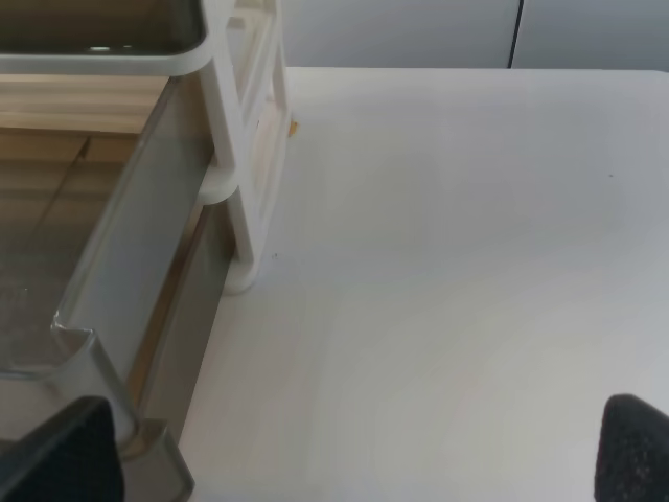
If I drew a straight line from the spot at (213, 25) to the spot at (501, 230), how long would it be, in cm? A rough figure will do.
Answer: 26 cm
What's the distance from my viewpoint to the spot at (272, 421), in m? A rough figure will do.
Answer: 0.39 m
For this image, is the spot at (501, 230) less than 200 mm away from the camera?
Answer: no
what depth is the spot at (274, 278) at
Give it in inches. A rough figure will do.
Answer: 18 in
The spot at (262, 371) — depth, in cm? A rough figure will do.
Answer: 41 cm
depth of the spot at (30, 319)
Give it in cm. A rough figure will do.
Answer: 42 cm
